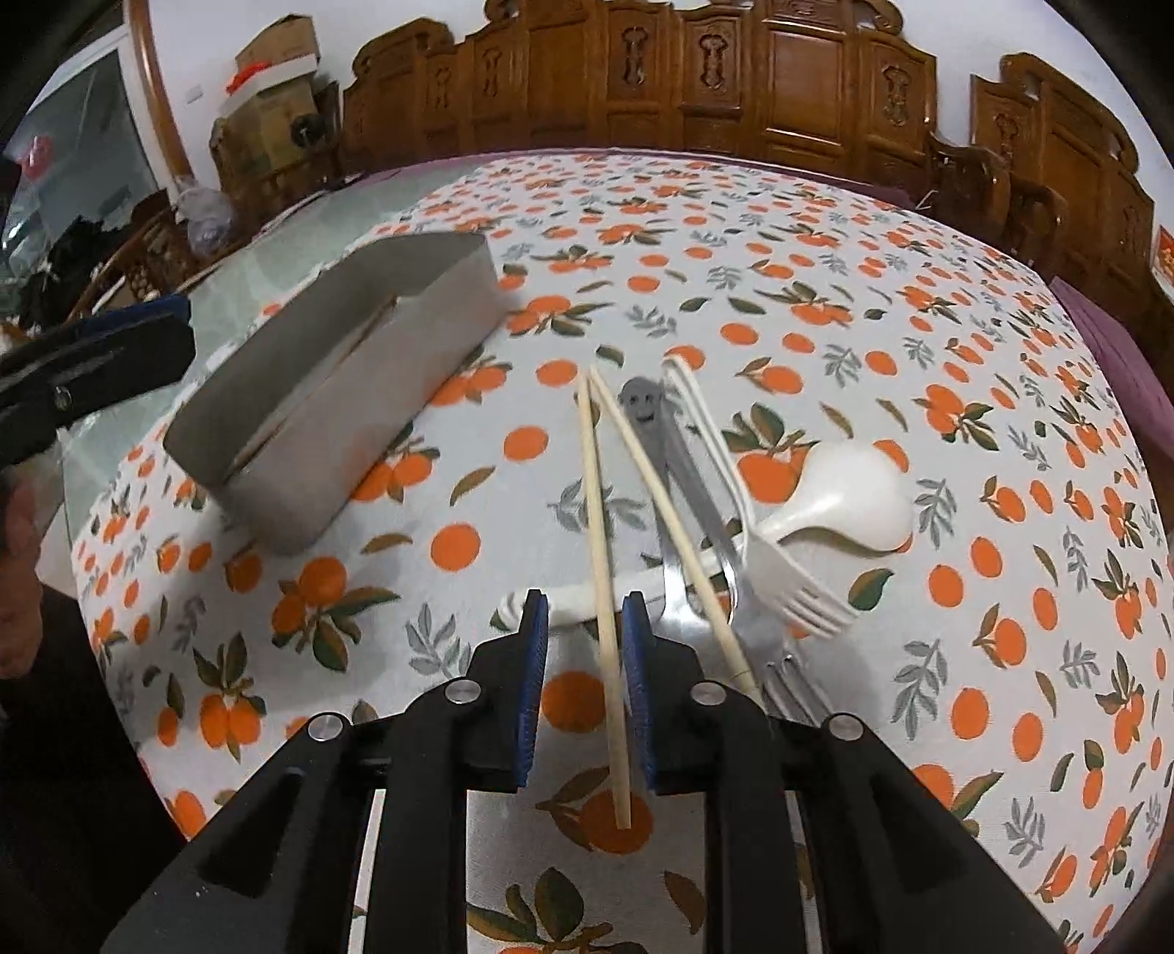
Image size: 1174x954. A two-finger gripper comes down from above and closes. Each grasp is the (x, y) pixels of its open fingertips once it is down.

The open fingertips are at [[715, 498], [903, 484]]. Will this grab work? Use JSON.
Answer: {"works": true}

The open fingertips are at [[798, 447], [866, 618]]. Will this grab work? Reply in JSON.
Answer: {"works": true}

